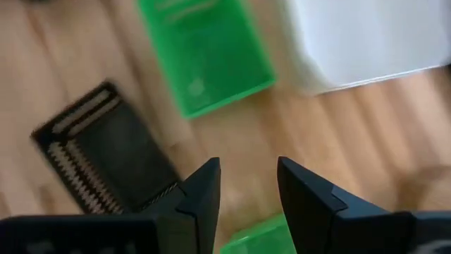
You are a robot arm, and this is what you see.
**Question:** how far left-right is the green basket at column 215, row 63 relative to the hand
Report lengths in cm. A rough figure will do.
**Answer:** left by 3

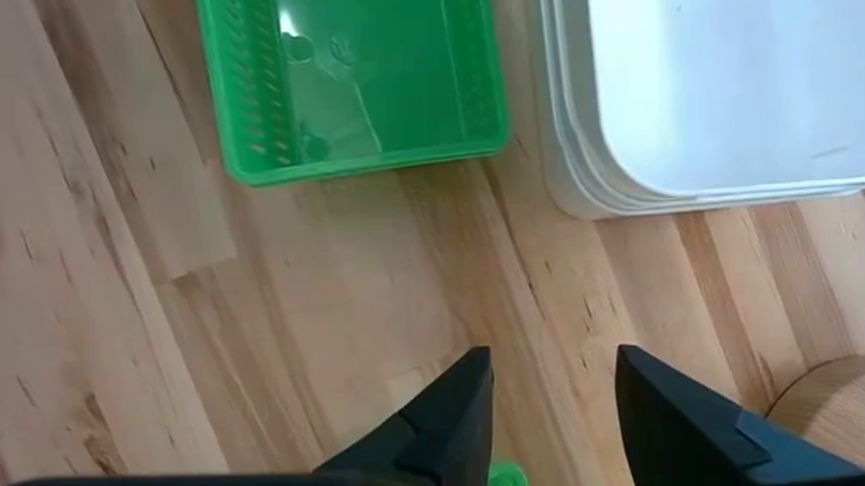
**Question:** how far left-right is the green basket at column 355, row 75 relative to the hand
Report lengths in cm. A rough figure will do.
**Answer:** left by 9

